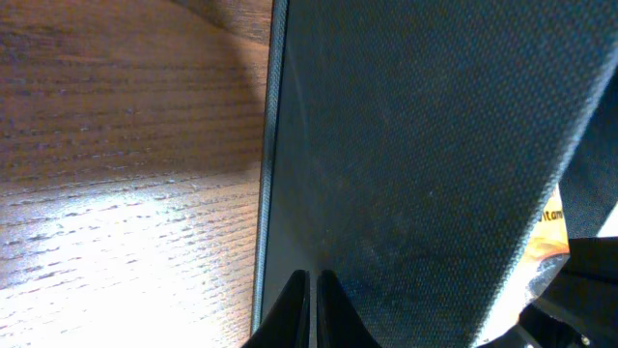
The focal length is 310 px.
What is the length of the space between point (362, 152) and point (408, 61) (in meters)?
0.02

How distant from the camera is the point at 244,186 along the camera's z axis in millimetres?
112

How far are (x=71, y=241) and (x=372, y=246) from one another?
8.1 centimetres

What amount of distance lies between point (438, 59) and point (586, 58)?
0.02 metres

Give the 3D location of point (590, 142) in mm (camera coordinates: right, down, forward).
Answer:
(172, -20, 192)

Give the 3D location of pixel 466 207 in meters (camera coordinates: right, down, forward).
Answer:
(0.031, 0.007, 0.062)

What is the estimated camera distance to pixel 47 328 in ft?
0.29

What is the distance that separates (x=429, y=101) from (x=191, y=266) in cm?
9.5

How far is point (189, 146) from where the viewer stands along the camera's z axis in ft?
0.31

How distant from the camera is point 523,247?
2.22 inches

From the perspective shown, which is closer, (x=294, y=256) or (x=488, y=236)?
(x=488, y=236)

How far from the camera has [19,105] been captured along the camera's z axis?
6.7 centimetres

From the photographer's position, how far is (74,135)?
7.5 cm

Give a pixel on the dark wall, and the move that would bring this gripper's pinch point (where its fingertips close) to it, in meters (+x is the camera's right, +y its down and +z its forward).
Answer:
[415,145], offset (0.023, -0.040, -0.027)

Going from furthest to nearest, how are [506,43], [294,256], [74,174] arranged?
[294,256] → [74,174] → [506,43]

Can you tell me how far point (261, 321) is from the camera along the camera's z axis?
0.468ft

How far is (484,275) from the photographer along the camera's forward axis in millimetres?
62

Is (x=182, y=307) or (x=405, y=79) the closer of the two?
(x=405, y=79)
